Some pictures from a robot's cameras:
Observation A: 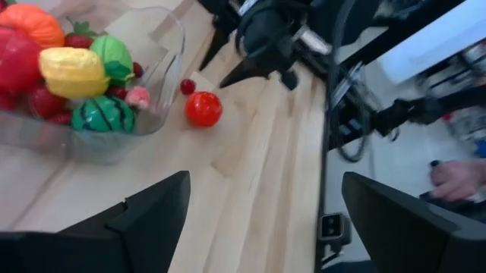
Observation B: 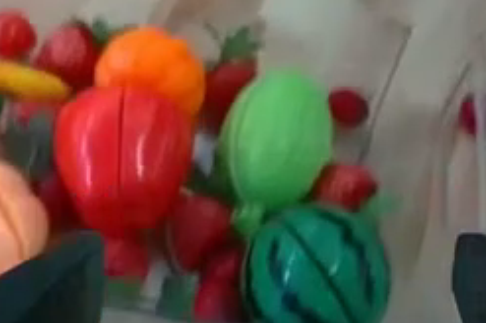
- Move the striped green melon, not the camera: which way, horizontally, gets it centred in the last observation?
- left
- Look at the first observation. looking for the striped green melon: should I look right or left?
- left
